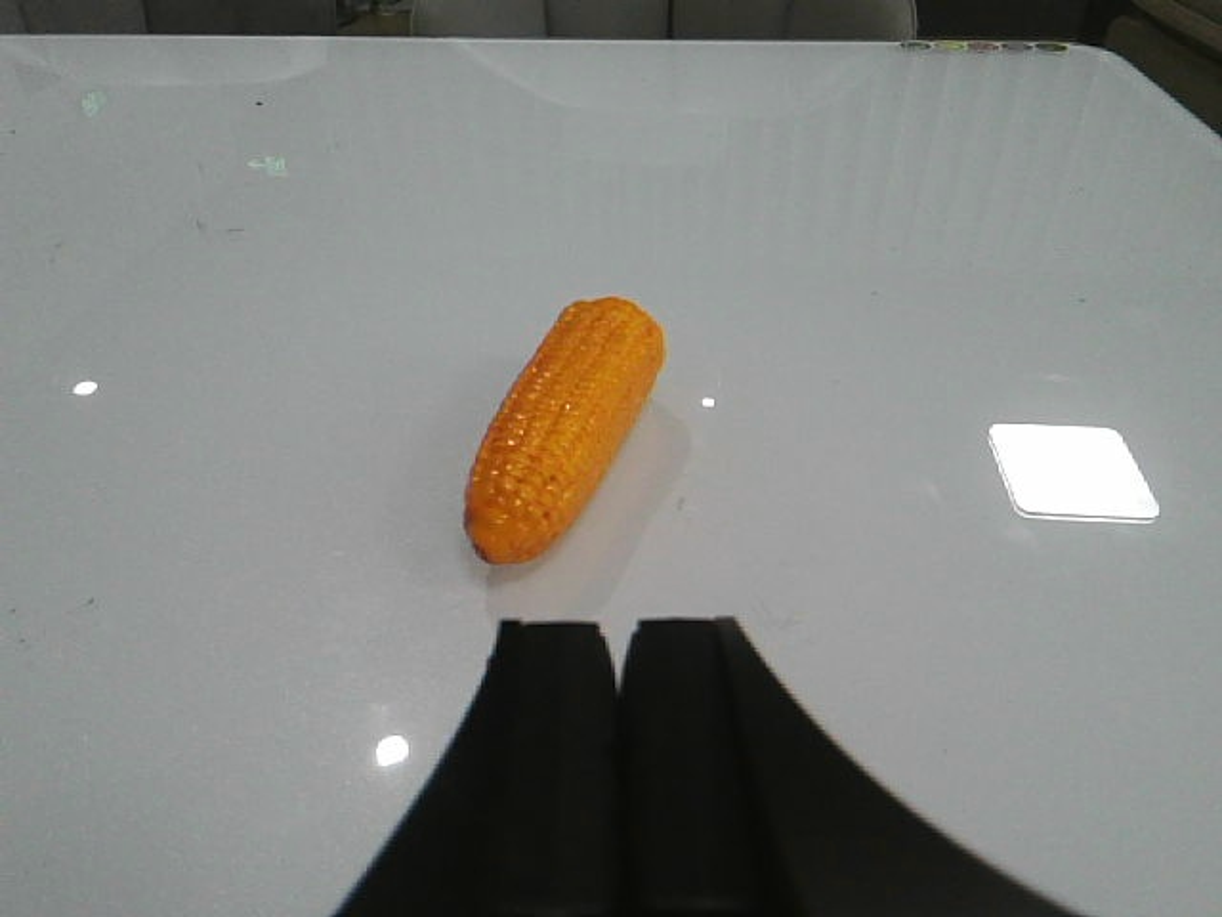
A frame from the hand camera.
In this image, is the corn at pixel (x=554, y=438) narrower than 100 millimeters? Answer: yes
